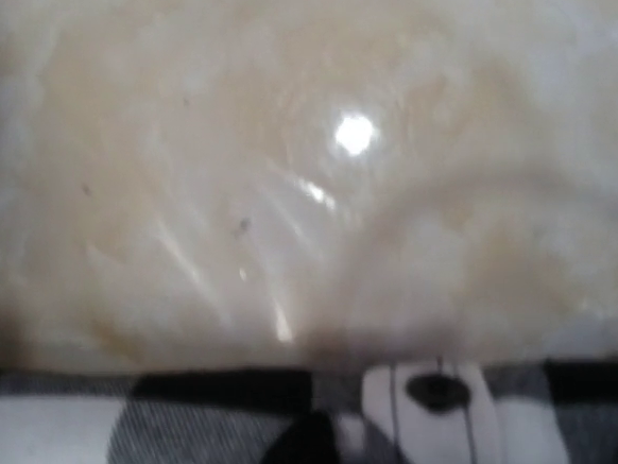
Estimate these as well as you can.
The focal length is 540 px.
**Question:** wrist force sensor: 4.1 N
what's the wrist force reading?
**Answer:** 4.1 N

**Question:** Looking at this photo, what's the depth of the spot at pixel 223,380, in cm? Round it.
**Answer:** 11 cm

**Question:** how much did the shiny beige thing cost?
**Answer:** Can't tell its price from a photo.

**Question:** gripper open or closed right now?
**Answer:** Can't tell, jaws not clearly visible

**Question:** Please report the distance between the lens and the spot at pixel 344,10. In cm, please. Round it.
**Answer:** 14 cm

**Question:** Who's closer to the camera, the blurred placket button seen at 432,390 or the spot at pixel 304,127?
**Answer:** the blurred placket button seen at 432,390

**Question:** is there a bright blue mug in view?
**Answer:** No, there's no blue mug in view.

